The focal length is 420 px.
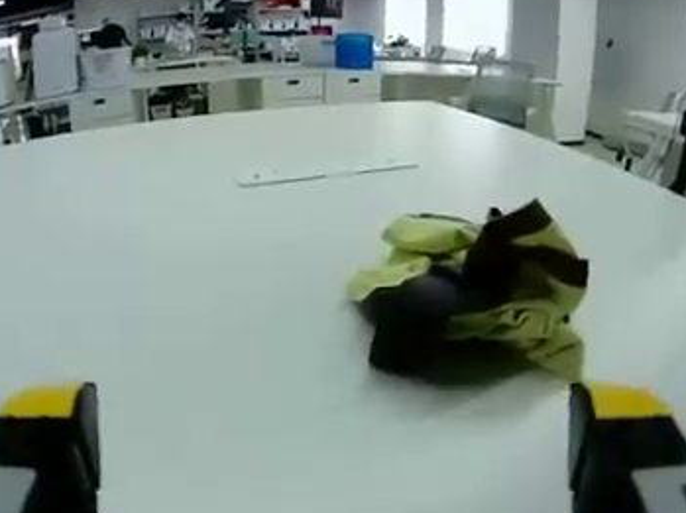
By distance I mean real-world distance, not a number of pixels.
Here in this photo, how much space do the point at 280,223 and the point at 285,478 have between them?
1.057ft

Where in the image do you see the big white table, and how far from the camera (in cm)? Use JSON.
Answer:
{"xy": [77, 285], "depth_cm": 33.9}

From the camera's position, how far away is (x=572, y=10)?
3.401 metres

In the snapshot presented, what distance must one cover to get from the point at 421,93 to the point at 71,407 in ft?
11.152

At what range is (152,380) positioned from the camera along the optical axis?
0.253 m

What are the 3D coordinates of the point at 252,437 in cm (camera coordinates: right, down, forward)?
(-5.1, 10.6, 22.1)

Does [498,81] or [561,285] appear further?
[498,81]

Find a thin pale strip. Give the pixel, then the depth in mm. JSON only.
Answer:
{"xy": [327, 171], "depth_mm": 639}

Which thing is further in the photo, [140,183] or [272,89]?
[272,89]

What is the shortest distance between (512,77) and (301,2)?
4674mm

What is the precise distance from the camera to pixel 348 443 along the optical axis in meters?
0.221

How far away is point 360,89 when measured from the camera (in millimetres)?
2527

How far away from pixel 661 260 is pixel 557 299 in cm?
28.5

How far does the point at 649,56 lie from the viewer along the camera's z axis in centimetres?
351.1

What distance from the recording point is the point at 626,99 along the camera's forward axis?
4000 mm

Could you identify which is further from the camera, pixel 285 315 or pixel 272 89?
pixel 272 89

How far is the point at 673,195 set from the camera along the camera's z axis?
0.604m

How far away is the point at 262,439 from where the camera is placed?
221mm

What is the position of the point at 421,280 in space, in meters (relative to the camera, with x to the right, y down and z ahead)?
(0.050, 0.015, 0.262)
